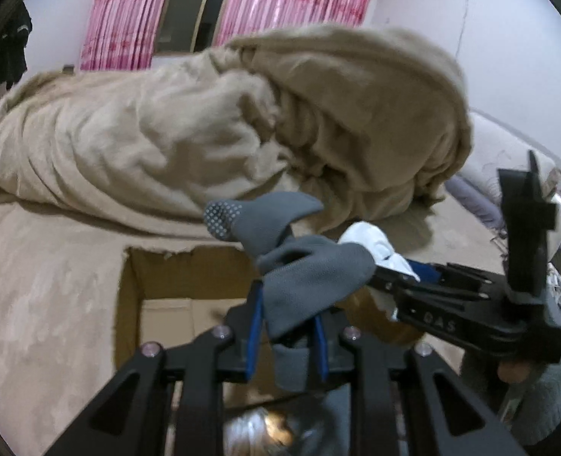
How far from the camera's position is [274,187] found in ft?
1.027

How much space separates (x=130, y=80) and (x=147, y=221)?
377 mm

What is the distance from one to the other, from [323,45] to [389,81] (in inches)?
3.62

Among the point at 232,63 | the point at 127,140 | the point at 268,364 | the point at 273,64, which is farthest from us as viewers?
the point at 232,63

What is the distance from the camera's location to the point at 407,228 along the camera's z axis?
483 mm

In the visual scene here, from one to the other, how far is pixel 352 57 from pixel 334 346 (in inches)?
11.32

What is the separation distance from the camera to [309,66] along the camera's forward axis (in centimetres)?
24.1

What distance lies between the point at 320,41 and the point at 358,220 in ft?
1.042

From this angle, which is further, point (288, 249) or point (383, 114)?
point (383, 114)

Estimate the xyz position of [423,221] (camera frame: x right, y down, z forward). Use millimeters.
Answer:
(384, -18, 542)

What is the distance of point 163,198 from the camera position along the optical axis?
267 millimetres

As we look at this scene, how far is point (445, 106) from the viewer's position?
21.6 centimetres

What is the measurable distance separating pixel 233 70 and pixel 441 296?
44.0cm

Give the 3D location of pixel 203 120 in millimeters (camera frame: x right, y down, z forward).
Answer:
(-88, -123, 238)

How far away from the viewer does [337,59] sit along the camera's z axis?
22.1 centimetres

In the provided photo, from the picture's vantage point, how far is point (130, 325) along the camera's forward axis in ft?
0.472

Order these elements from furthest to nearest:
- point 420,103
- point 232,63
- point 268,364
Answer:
point 232,63 > point 420,103 > point 268,364

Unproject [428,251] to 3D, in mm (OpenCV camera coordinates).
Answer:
(316, 50, 425)

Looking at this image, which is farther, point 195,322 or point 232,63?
point 232,63

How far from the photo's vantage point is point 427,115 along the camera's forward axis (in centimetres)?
22.5

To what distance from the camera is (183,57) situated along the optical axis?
6.032 ft

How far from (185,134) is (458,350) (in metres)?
0.449

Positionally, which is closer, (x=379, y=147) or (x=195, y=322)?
(x=195, y=322)
